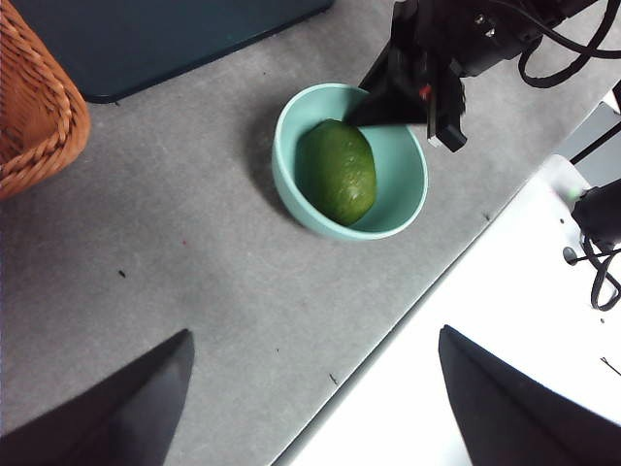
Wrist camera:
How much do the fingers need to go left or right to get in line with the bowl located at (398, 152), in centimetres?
right 6.3
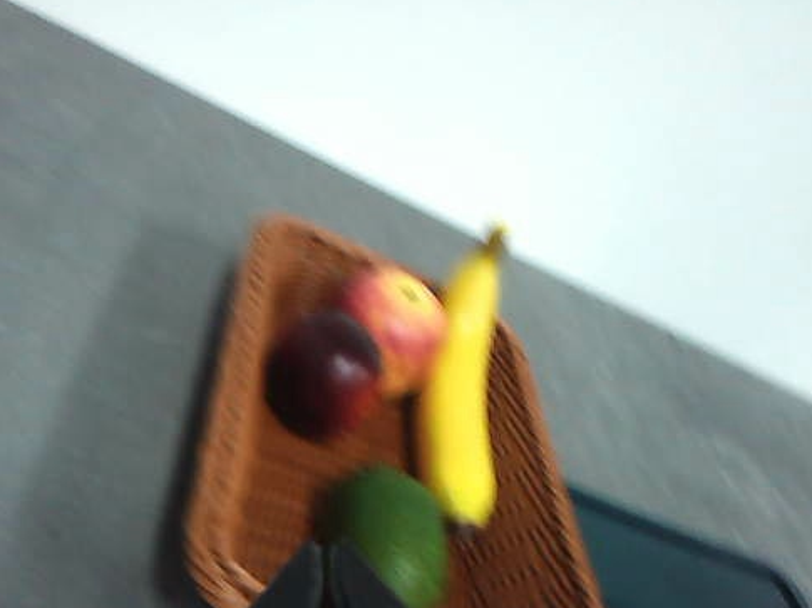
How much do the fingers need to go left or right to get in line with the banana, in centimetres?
right 6.7
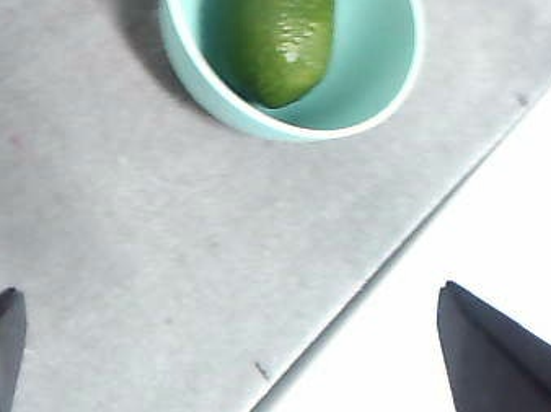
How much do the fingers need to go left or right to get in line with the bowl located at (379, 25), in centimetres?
right 6.7
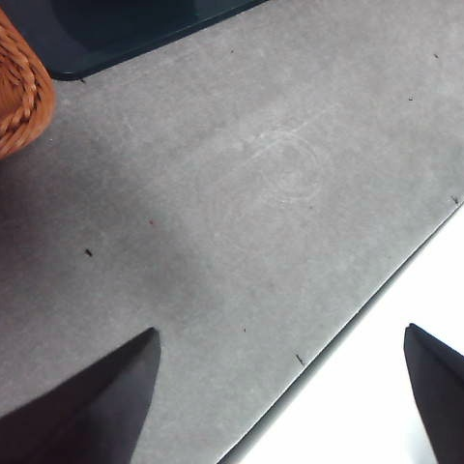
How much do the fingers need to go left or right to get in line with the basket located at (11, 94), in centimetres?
left 14.7
